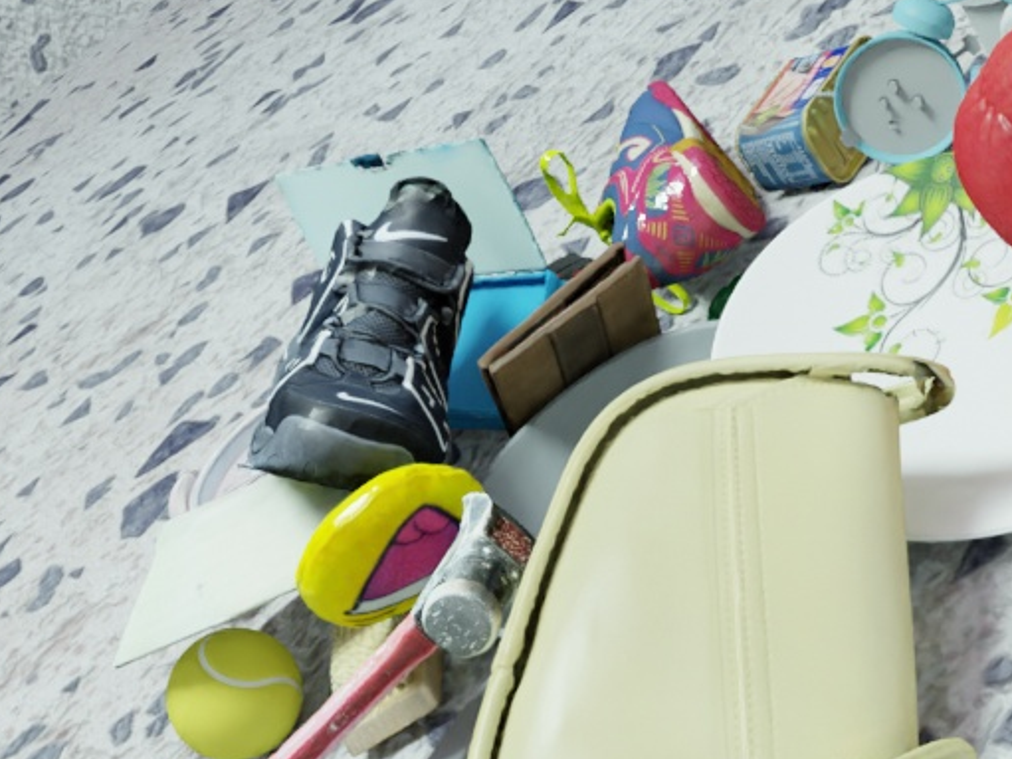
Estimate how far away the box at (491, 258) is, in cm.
109.7
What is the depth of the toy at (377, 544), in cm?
82.3
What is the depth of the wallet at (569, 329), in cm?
95.5
